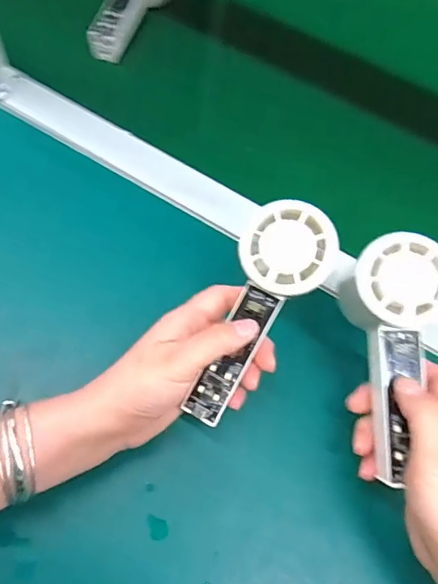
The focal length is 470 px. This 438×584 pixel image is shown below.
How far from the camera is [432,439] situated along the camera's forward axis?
0.262 meters

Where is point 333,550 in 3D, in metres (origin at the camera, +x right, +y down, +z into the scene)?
(0.077, 0.175, 0.320)

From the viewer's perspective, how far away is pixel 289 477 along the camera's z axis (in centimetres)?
33.5

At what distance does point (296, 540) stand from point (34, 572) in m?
0.177

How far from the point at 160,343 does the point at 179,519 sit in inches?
5.09

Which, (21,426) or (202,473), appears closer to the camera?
(21,426)

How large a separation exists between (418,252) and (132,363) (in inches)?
7.45

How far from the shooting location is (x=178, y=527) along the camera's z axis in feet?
1.052

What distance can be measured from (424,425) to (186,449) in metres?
0.160

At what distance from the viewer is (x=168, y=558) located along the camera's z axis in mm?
313

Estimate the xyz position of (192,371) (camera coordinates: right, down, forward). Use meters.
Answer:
(-0.016, 0.049, 0.286)

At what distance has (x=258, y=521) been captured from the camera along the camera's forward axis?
12.81 inches

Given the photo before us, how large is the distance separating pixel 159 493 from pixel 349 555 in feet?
0.442

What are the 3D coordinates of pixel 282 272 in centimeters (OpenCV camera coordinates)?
(3.9, -1.2, 29.4)

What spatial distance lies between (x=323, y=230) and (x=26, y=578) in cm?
29.5

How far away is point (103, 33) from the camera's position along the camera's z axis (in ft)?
1.590

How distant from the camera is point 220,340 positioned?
28.7 cm

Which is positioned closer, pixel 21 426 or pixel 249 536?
pixel 21 426

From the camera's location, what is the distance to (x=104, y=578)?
12.03 inches

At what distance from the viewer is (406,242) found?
29.9 cm

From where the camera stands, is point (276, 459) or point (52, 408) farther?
point (276, 459)
